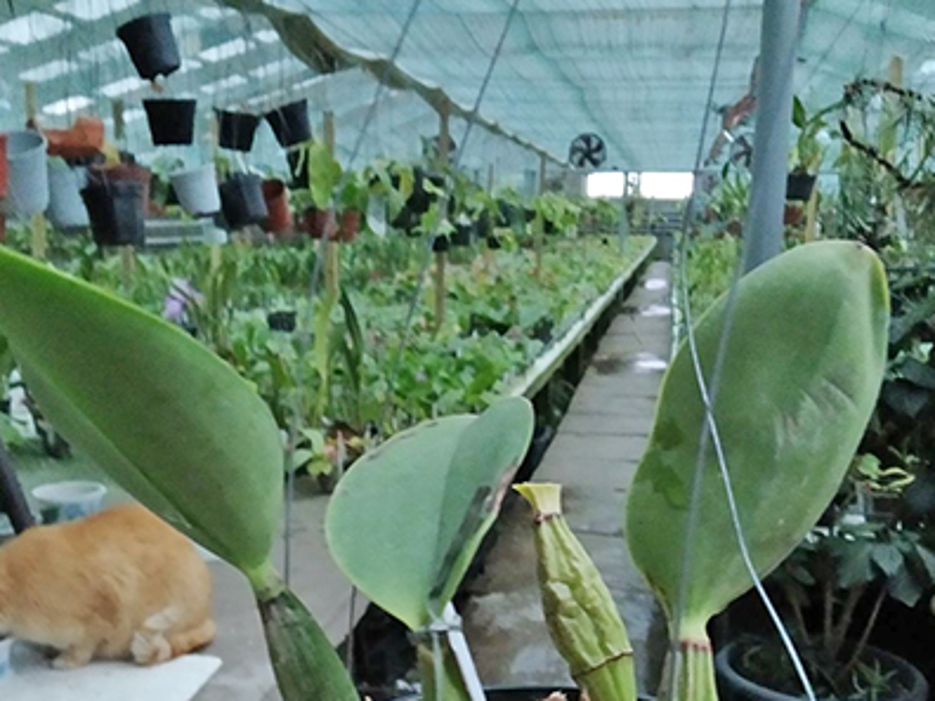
Q: How much jaw opening does the thick succulent leaf @ (761, 423) require (centimetres)? Round it.
A: The physical width of the thick succulent leaf @ (761, 423) comes out to 5 cm.
Q: What is the maximum extent of the thick succulent leaf @ (761, 423) (centimetres)? Round it.
A: The maximum extent of the thick succulent leaf @ (761, 423) is roughly 11 cm.
